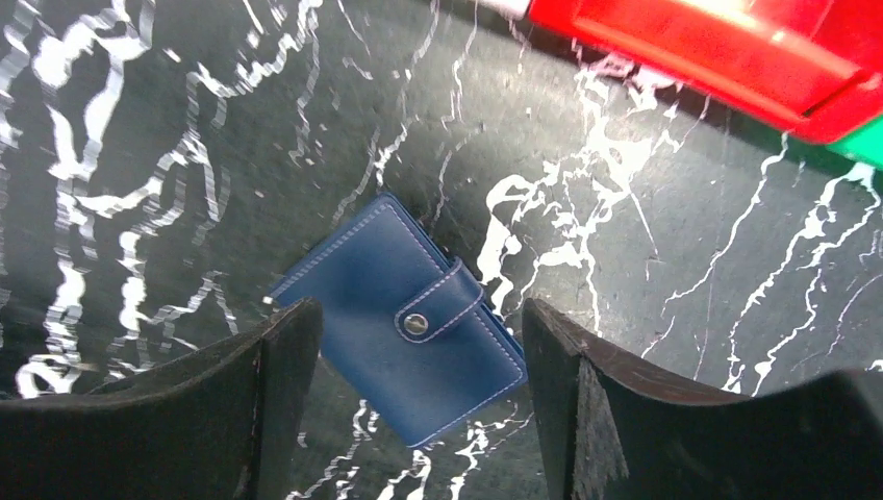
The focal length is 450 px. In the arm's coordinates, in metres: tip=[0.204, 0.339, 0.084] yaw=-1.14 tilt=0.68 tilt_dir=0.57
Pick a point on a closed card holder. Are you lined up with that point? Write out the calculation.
Closed card holder: pixel (406, 318)
Spot straight below the gripper: (434, 275)
Offset right in the picture ≈ -0.012 m
Offset up in the picture ≈ -0.019 m
Picture right, in the arm's axes = (cos(yaw), sin(yaw)) = (cos(-1.14), sin(-1.14)) = (0.418, -0.909)
Picture up, in the arm's axes = (-sin(yaw), cos(yaw)) = (0.909, 0.418)
Move = offset right * picture right + offset up * picture up = -0.012 * (0.418, -0.909) + (-0.019) * (0.909, 0.418) = (-0.022, 0.003) m
New position = tip + move = (0.204, 0.339) + (-0.022, 0.003) = (0.182, 0.342) m
Distance to move = sqrt((-0.022)^2 + 0.003^2) = 0.022 m
Lined up (within 0.02 m)? 0.022 >= 0.02, so no
